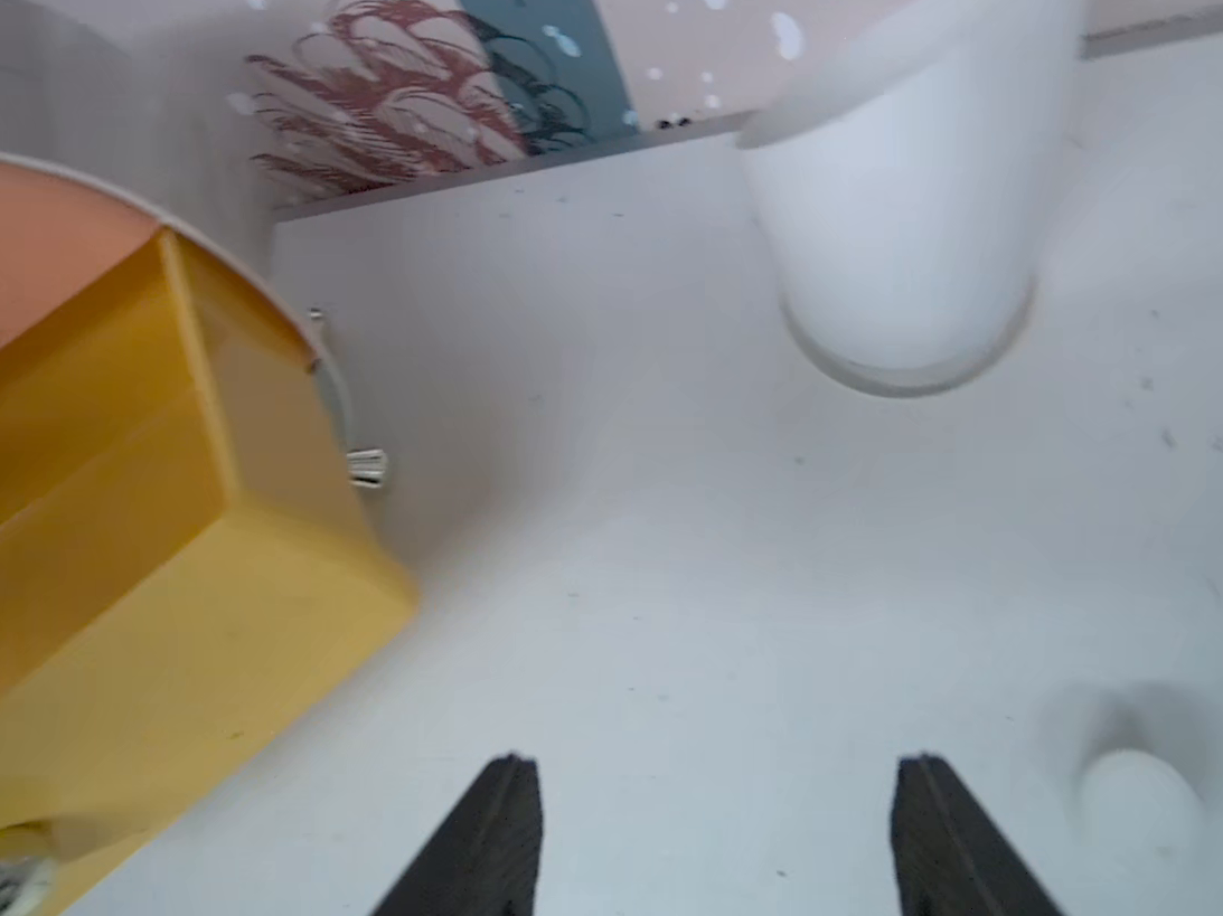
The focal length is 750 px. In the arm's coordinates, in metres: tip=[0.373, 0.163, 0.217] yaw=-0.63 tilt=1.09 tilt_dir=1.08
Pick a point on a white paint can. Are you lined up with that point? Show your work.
White paint can: pixel (1136, 787)
Spot straight below the gripper: (866, 883)
Offset right in the image ~ 0.085 m
Offset up in the image ~ 0.021 m
Image right, in the arm's axes = (cos(yaw), sin(yaw)) = (cos(-0.63), sin(-0.63)) = (0.808, -0.589)
Image up, in the arm's axes = (-sin(yaw), cos(yaw)) = (0.589, 0.808)
Move = offset right * image right + offset up * image up = 0.085 * (0.808, -0.589) + 0.021 * (0.589, 0.808) = (0.081, -0.033) m
New position = tip + move = (0.373, 0.163) + (0.081, -0.033) = (0.454, 0.130) m
Distance to move = sqrt(0.081**2 + (-0.033)**2) = 0.087 m
Lined up (within 0.02 m)? 0.087 >= 0.02, so no
